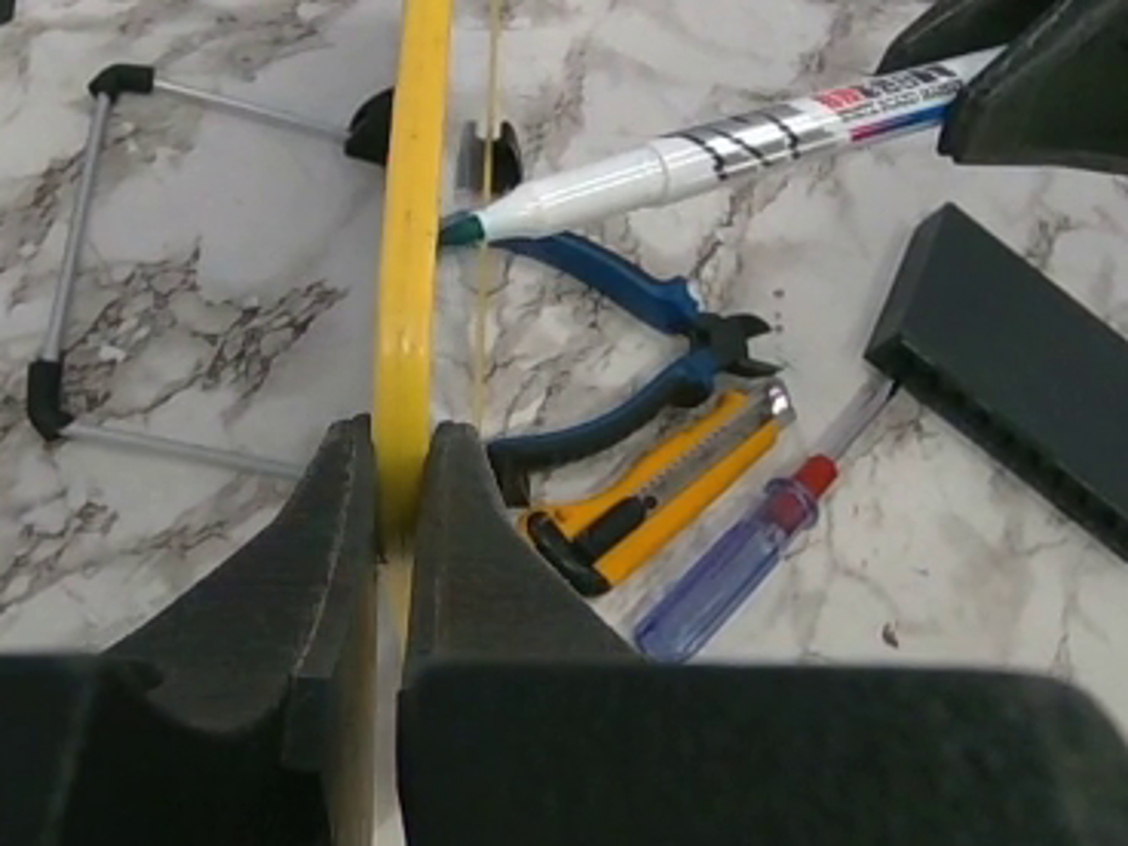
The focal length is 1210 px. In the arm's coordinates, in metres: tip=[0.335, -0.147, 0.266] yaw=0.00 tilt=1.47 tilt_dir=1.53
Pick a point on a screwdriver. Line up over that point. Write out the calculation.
Screwdriver: pixel (721, 577)
Spot straight below the gripper: (127, 811)
Offset right in the picture ≈ 0.198 m
Offset up in the picture ≈ 0.091 m
Picture right, in the arm's axes = (cos(yaw), sin(yaw)) = (cos(0.00), sin(0.00)) = (1.000, 0.000)
Picture up, in the arm's axes = (-sin(yaw), cos(yaw)) = (0.000, 1.000)
Move = offset right × picture right + offset up × picture up = 0.198 × (1.000, 0.000) + 0.091 × (0.000, 1.000) = (0.198, 0.091) m
New position = tip + move = (0.335, -0.147) + (0.198, 0.091) = (0.533, -0.056) m
Distance to move = √(0.198² + 0.091²) = 0.218 m
Already lined up (within 0.02 m)? 0.218 ≥ 0.02, so no
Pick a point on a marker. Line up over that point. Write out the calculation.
Marker: pixel (878, 108)
Spot straight below the gripper: (127, 811)
Offset right in the picture ≈ 0.068 m
Offset up in the picture ≈ 0.062 m
Picture right, in the arm's axes = (cos(yaw), sin(yaw)) = (cos(0.00), sin(0.00)) = (1.000, 0.000)
Picture up, in the arm's axes = (-sin(yaw), cos(yaw)) = (0.000, 1.000)
Move = offset right × picture right + offset up × picture up = 0.068 × (1.000, 0.000) + 0.062 × (0.000, 1.000) = (0.068, 0.062) m
New position = tip + move = (0.335, -0.147) + (0.068, 0.062) = (0.403, -0.085) m
Distance to move = √(0.068² + 0.062²) = 0.092 m
Already lined up (within 0.02 m)? 0.092 ≥ 0.02, so no
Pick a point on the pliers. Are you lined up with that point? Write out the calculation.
Pliers: pixel (660, 301)
Spot straight below the gripper: (127, 811)
Offset right in the picture ≈ 0.181 m
Offset up in the picture ≈ 0.205 m
Picture right, in the arm's axes = (cos(yaw), sin(yaw)) = (cos(0.00), sin(0.00)) = (1.000, 0.000)
Picture up, in the arm's axes = (-sin(yaw), cos(yaw)) = (0.000, 1.000)
Move = offset right × picture right + offset up × picture up = 0.181 × (1.000, 0.000) + 0.205 × (0.000, 1.000) = (0.181, 0.205) m
New position = tip + move = (0.335, -0.147) + (0.181, 0.205) = (0.516, 0.058) m
Distance to move = √(0.181² + 0.205²) = 0.273 m
Lined up (within 0.02 m)? 0.273 ≥ 0.02, so no
